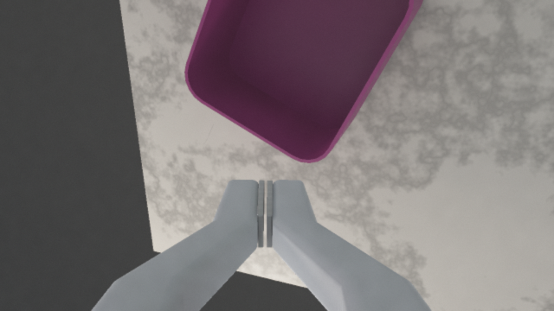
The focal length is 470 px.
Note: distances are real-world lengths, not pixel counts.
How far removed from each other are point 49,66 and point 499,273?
1.654 metres

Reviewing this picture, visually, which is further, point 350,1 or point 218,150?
point 218,150

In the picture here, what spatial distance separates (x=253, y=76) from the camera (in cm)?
39.5

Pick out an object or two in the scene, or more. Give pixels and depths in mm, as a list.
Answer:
- bin (293, 66): 379 mm

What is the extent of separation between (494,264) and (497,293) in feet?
0.092

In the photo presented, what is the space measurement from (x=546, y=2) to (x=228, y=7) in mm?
212

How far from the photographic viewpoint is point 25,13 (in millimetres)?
1603

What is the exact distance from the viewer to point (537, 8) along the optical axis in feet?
1.004

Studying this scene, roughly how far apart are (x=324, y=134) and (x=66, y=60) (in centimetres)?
148.8

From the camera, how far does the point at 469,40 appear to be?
32.8cm

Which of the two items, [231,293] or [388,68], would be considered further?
[231,293]

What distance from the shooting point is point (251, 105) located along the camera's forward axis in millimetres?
368

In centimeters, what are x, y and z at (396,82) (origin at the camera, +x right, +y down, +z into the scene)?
(9.1, -5.5, 35.7)

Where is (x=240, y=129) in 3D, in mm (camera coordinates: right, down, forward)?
(-33, -24, 423)

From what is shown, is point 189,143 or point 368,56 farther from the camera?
point 189,143

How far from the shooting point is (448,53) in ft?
1.102

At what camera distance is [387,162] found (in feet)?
1.261

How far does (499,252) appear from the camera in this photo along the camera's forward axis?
0.378m
